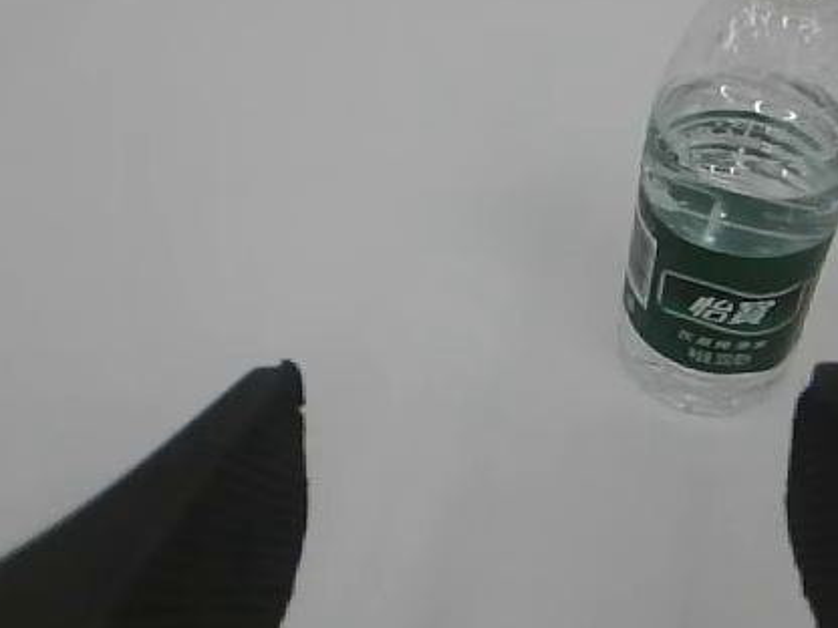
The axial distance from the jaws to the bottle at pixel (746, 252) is 14.1 centimeters.
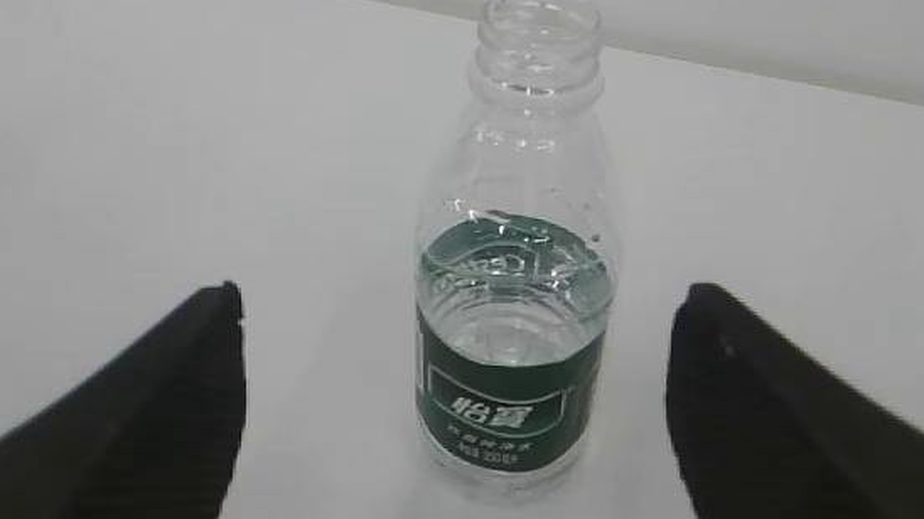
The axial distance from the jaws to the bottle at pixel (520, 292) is 9.0 centimeters.
